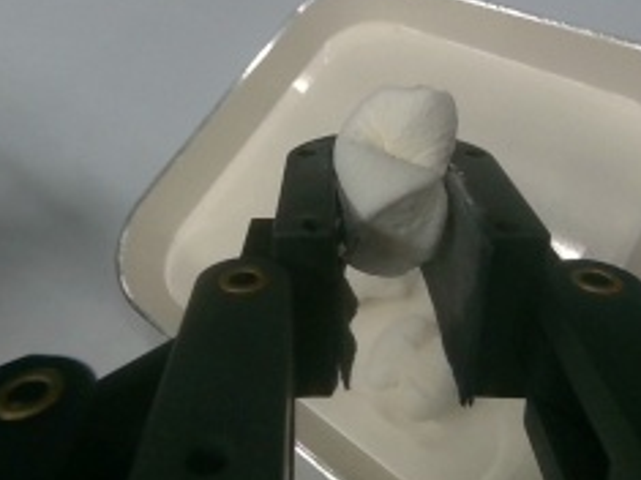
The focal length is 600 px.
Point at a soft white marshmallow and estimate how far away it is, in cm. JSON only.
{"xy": [396, 135], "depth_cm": 9.6}
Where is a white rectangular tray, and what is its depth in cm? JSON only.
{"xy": [590, 113], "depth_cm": 19.1}
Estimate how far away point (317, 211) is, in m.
0.084
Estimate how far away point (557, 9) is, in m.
0.219
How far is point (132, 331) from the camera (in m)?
0.204
